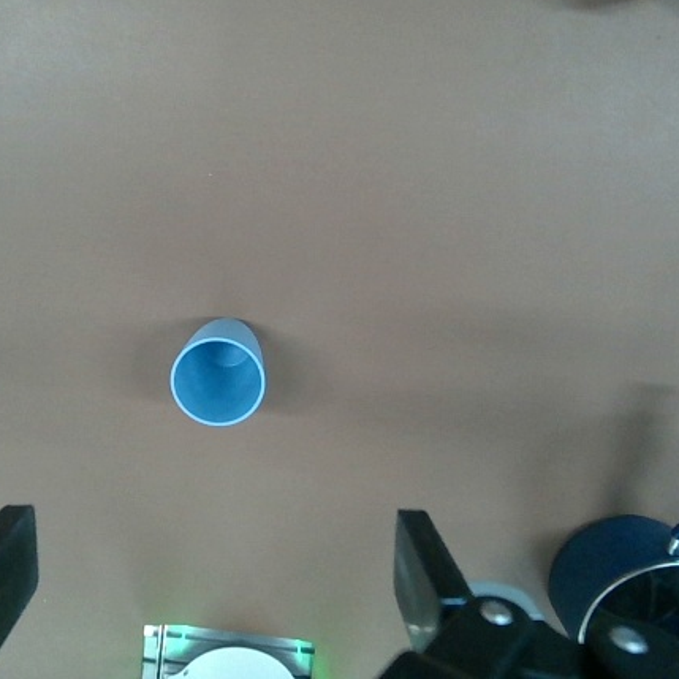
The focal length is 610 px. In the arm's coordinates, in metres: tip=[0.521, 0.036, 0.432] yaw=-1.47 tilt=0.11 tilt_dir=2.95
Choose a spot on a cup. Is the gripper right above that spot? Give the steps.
Cup: at (217, 374)
Where the gripper would land: (260, 262)
Error right in the image ≈ -0.042 m
Error up in the image ≈ -0.103 m
Image right, in the arm's axes = (cos(yaw), sin(yaw)) = (cos(-1.47), sin(-1.47)) = (0.101, -0.995)
Image up, in the arm's axes = (-sin(yaw), cos(yaw)) = (0.995, 0.101)
Move = error right · image right + error up · image up = -0.042 · (0.101, -0.995) + (-0.103) · (0.995, 0.101) = (-0.107, 0.031) m
Goal = tip + move = (0.521, 0.036) + (-0.107, 0.031) = (0.414, 0.067) m
Length of the move = √((-0.107)² + 0.031²) = 0.111 m
Lined up (within 0.02 m)? 0.111 ≥ 0.02, so no
